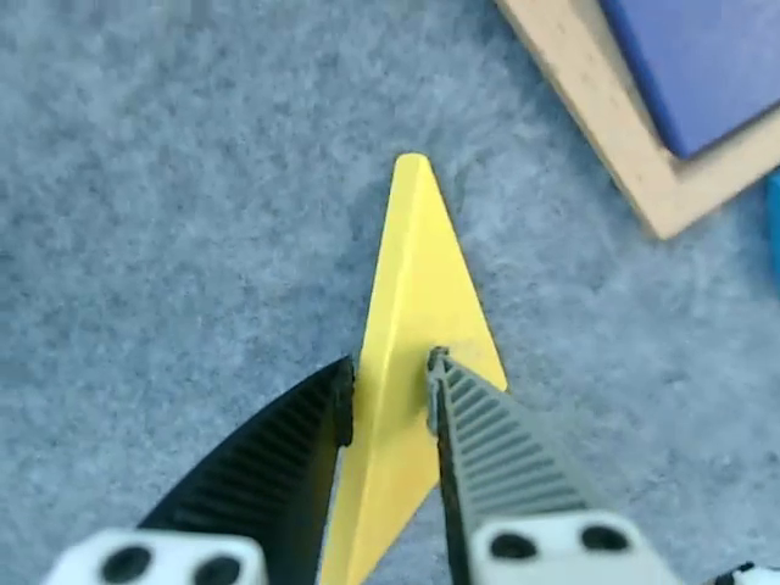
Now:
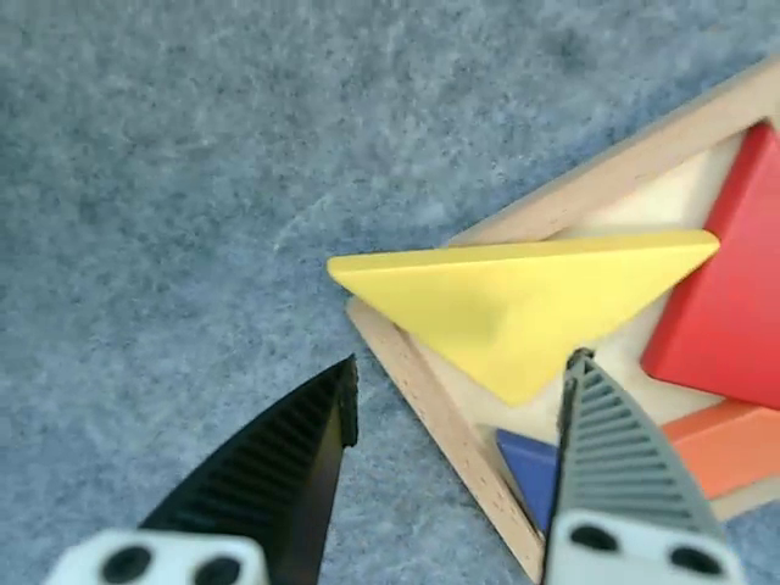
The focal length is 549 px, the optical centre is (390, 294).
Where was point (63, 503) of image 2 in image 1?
out of view
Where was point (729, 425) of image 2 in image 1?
out of view
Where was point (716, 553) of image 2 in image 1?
on the gripper
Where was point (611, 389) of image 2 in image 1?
on the gripper
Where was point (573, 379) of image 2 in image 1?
on the gripper
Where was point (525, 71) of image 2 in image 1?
out of view
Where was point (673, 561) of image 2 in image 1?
on the gripper
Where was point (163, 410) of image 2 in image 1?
[39, 22]
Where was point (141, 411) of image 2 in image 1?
[8, 31]
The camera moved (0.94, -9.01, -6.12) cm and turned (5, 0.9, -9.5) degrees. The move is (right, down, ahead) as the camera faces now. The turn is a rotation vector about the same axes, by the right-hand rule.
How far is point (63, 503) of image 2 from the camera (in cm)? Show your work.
In image 1: out of view, so can't triangulate
Depth ≈ 18.7 cm
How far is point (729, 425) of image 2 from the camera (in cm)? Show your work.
In image 1: out of view, so can't triangulate
Depth ≈ 15.7 cm
